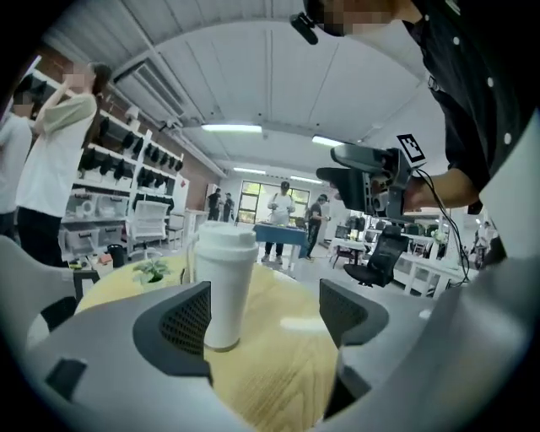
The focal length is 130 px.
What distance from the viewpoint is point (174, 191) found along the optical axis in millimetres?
2401

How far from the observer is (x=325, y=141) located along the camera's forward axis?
2.161 meters

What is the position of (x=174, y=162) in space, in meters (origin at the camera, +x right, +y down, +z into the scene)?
(-1.959, -1.109, 2.146)

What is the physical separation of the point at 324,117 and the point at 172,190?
133.05 inches

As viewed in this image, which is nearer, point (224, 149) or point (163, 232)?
point (163, 232)

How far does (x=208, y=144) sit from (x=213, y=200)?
77.81 inches

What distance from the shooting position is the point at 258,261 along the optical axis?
8.017 feet

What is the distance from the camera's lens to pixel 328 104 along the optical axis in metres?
1.599

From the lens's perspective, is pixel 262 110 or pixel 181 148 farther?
pixel 181 148

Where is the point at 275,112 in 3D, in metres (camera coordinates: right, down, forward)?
(0.102, -1.997, 2.060)

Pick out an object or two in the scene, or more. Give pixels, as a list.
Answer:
- bottle (224, 283)

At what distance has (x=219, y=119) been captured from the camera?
2.364 m

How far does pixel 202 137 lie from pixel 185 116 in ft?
2.968

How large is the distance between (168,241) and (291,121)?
3643 mm

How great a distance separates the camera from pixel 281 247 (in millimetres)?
2742

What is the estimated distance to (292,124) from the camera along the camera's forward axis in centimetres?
232.9

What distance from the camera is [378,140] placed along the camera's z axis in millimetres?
2035

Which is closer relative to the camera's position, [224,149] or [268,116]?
[268,116]
